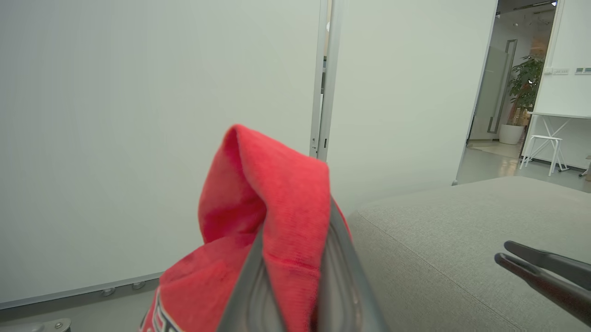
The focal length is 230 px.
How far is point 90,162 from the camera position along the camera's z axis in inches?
21.92

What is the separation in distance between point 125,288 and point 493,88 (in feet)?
17.836

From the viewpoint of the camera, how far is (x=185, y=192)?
68.3 cm

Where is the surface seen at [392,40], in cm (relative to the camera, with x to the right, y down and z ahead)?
(38.2, -46.7, 88.4)

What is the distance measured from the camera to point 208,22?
59.5cm

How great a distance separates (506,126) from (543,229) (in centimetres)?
488.9

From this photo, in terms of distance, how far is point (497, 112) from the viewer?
4.099 m

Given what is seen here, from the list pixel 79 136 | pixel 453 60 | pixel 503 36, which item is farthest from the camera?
pixel 503 36

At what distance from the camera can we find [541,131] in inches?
119.74

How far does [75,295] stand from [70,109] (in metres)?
0.594

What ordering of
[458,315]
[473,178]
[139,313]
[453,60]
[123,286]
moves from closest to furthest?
[458,315] < [139,313] < [123,286] < [453,60] < [473,178]

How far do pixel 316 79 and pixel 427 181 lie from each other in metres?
0.879

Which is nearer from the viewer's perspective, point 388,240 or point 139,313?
point 388,240

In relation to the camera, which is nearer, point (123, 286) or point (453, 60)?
point (123, 286)

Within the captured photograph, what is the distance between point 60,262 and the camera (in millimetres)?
575

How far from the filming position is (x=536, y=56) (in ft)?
11.643

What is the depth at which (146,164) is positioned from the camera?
61.7 cm

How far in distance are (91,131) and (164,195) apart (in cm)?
24.3

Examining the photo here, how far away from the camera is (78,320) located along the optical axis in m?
0.592

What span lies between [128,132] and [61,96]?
0.157m

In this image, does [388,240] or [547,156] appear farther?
[547,156]

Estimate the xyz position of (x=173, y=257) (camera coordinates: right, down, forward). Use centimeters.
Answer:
(-39.2, 31.9, 71.2)

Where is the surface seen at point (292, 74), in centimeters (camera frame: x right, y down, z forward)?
(-1.0, -27.5, 74.2)
